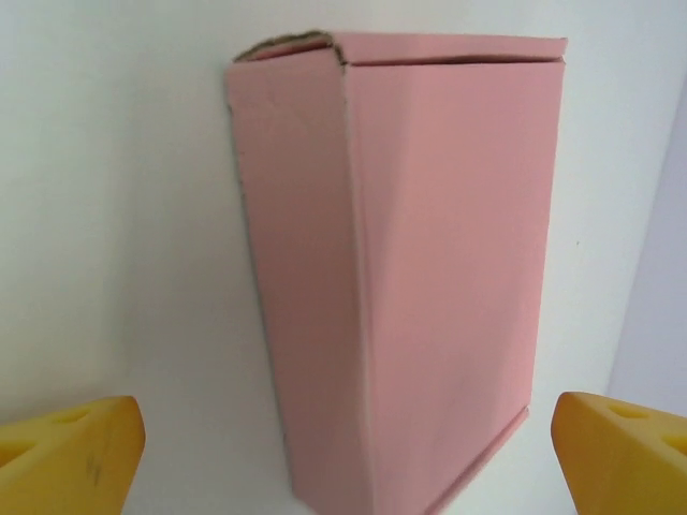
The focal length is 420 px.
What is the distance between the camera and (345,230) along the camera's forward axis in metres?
0.089

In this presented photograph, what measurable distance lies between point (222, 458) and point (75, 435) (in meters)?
0.065

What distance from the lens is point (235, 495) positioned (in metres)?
0.136

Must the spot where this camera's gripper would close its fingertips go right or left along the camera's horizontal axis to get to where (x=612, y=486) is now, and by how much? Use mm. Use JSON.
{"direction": "right", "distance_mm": 47}

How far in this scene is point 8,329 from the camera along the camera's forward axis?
85mm

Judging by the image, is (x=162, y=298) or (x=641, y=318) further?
(x=641, y=318)

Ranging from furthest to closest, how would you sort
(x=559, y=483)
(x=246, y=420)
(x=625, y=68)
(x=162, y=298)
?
(x=559, y=483), (x=625, y=68), (x=246, y=420), (x=162, y=298)

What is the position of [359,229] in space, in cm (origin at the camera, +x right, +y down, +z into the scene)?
(0.3, -0.6, 8.6)

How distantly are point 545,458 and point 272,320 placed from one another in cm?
35.8

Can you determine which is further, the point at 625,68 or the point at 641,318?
the point at 641,318

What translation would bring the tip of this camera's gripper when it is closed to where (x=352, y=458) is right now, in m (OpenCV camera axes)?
(0.001, 0.019, 0.020)

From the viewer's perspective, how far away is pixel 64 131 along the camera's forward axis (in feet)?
0.280

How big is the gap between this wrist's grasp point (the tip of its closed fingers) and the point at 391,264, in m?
0.035

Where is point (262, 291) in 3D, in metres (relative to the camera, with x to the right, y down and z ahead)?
(-0.024, 0.010, 0.121)

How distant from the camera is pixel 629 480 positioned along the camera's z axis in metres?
0.071

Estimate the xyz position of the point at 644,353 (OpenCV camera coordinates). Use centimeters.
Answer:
(33.0, 10.7, 45.9)

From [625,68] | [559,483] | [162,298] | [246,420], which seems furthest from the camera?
[559,483]

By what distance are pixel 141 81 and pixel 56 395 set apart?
7.3cm

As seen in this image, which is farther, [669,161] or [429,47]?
[669,161]

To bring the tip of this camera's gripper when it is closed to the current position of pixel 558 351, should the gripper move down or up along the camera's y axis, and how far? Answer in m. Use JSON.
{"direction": "down", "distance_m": 0.041}

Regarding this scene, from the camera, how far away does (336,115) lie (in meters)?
0.080

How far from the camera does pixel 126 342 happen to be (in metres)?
0.102

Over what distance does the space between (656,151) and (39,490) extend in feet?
1.732

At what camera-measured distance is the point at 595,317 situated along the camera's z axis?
38.9 cm

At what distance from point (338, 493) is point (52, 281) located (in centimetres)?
9.7

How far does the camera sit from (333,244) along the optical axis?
9.3 centimetres

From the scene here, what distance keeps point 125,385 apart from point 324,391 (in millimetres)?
51
